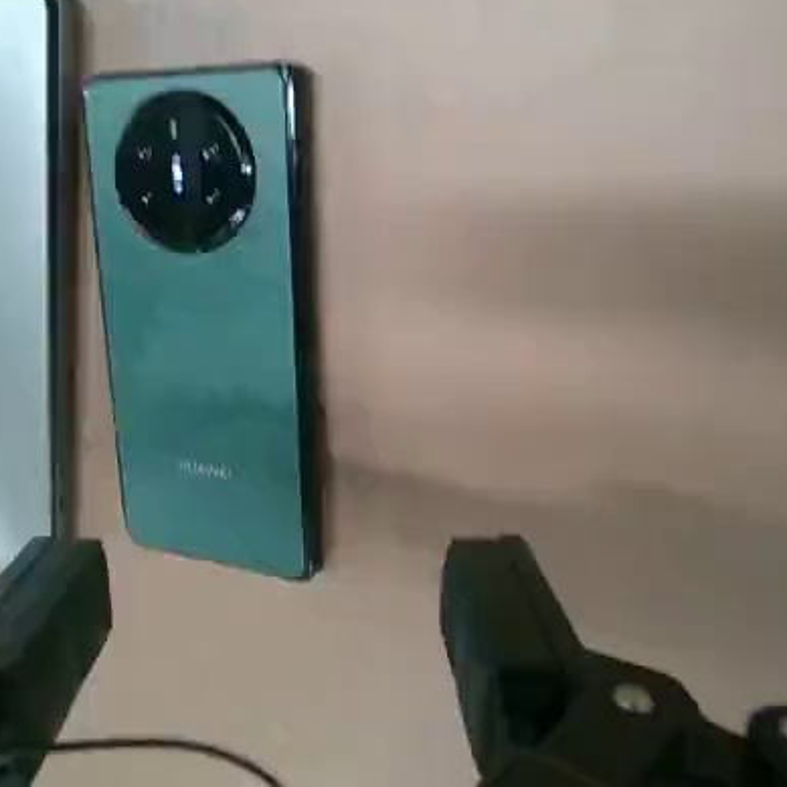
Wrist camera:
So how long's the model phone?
156mm
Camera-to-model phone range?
241mm
